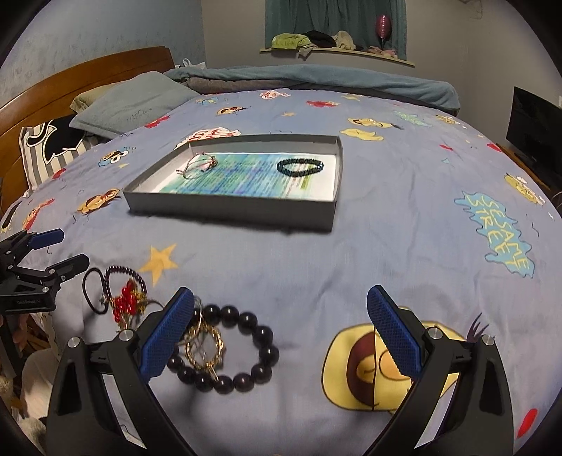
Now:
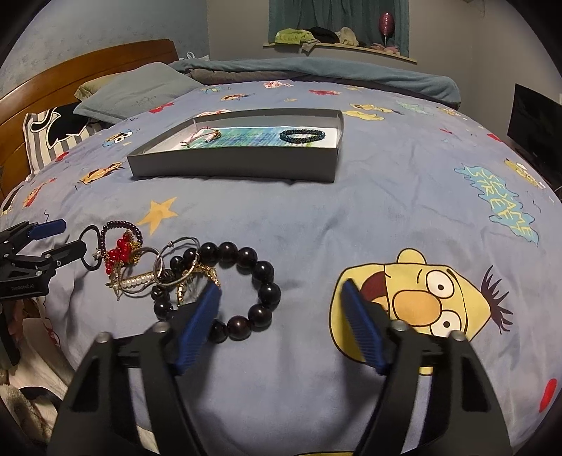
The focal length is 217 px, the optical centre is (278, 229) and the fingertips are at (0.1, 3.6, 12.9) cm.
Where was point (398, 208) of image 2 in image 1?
[394, 263]
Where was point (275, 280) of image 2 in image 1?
[273, 342]
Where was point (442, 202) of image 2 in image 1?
[438, 247]
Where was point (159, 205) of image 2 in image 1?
[159, 252]
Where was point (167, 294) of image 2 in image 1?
[177, 348]
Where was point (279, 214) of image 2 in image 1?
[276, 273]
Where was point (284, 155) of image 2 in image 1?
[281, 206]
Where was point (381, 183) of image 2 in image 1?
[379, 229]
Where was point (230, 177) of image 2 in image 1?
[227, 223]
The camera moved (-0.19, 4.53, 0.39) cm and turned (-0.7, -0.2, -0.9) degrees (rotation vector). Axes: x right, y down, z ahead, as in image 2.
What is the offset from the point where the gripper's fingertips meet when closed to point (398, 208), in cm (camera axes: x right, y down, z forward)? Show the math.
In image 1: (394, 263)
Lens distortion: too large to triangulate
Estimated depth ≈ 16.0 cm
Right of the camera ≈ 10.1 cm
Down from the camera ≈ -1.8 cm
Offset = (right, down, depth) - fingertips = (10.1, -1.8, 16.0) - (0.1, 3.6, 12.9) = (10.0, -5.4, 3.1) cm
If I closed now, would that point be between the fingertips? no
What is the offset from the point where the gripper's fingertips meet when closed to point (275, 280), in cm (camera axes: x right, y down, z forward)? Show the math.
In image 1: (273, 342)
Lens distortion: too large to triangulate
Estimated depth ≈ 13.5 cm
Right of the camera = (x - centre x) · depth / focal length = (275 - 278) · 13.5 / 217 = -0.2 cm
Down from the camera = (y - centre y) · depth / focal length = (280 - 229) · 13.5 / 217 = 3.2 cm
Offset = (right, down, depth) - fingertips = (-0.2, 3.2, 13.5) - (0.1, 3.6, 12.9) = (-0.3, -0.4, 0.6) cm
If I closed now, would that point be between the fingertips? maybe
